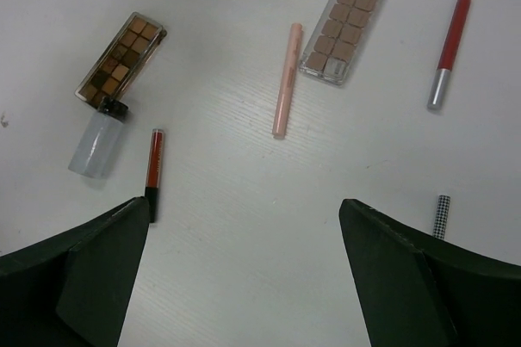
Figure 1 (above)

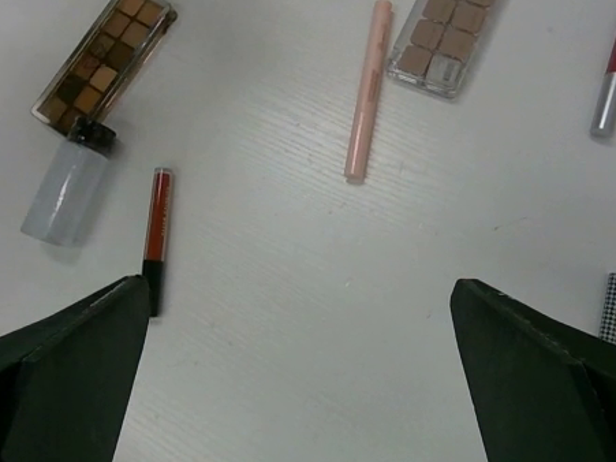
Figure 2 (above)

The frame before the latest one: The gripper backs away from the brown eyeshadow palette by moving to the right.
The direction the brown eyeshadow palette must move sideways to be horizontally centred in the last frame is right.
